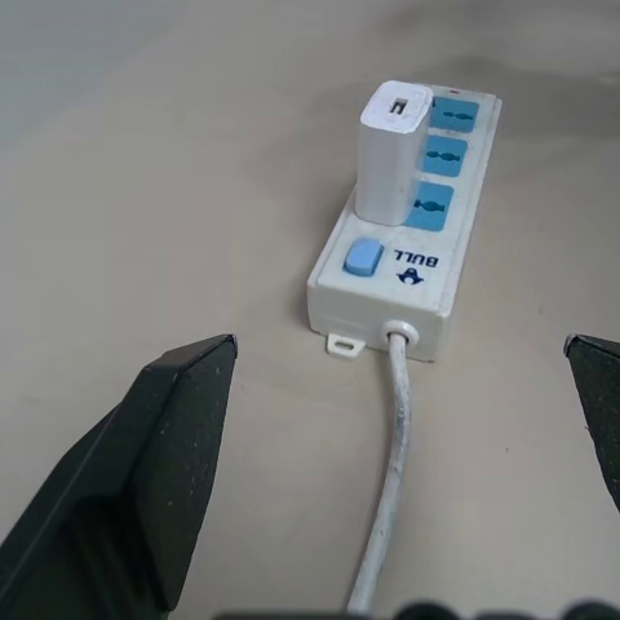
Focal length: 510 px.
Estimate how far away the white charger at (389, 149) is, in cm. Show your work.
True size ~ 5.6 cm
Opposite edges: (378, 222), (400, 83)
Apparent size = sqrt((400 - 378)**2 + (222 - 83)**2) = 141 px
Depth = focal length * true size / apparent size = 510 * 5.6 / 141 = 20.3 cm
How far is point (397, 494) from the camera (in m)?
0.177
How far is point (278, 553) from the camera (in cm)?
16.6
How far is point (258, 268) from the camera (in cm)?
24.5
